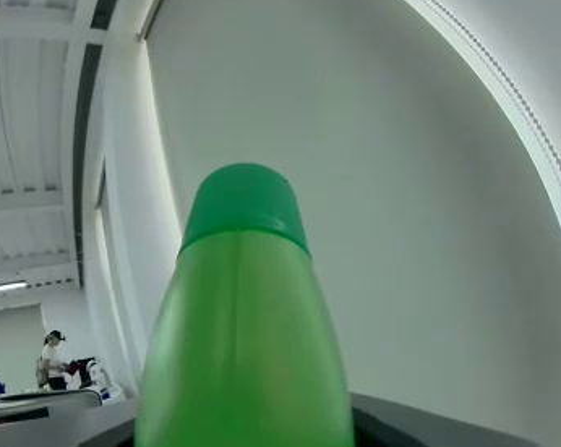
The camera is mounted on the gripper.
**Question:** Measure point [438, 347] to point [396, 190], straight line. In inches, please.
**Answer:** Going straight from point [438, 347] to point [396, 190] covers 8.4 in.

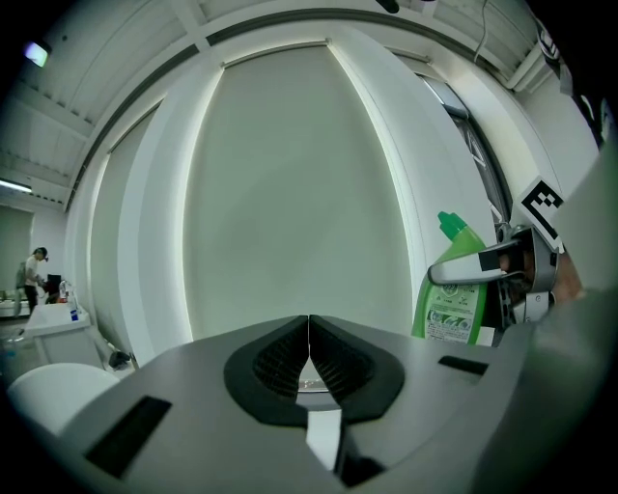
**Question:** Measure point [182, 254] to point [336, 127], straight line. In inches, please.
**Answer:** Going straight from point [182, 254] to point [336, 127] covers 30.8 in.

